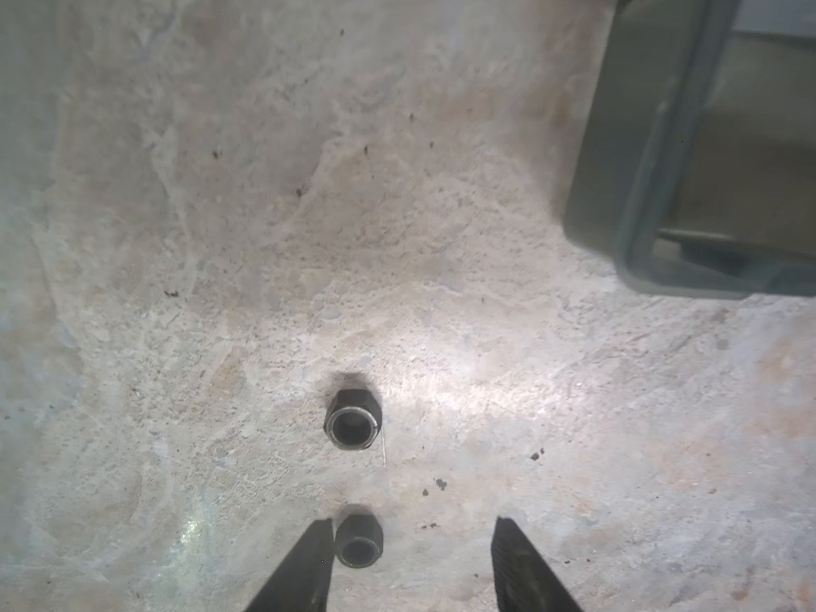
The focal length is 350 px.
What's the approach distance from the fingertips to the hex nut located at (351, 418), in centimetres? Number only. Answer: 5.0
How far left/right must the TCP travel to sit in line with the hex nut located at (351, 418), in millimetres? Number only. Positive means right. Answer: -23
